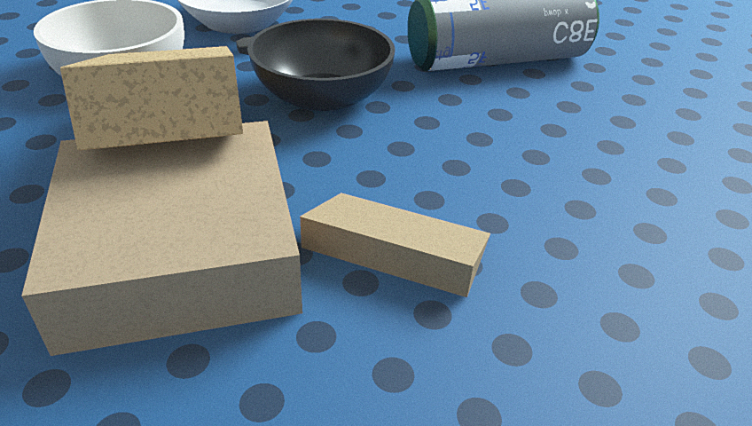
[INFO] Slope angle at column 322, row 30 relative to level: 76°
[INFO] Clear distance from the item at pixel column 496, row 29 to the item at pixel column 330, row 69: 2.8 centimeters
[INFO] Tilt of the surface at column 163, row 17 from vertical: 5°
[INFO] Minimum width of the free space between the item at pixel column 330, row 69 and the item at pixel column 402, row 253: 7.0 centimeters
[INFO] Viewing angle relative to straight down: 51°
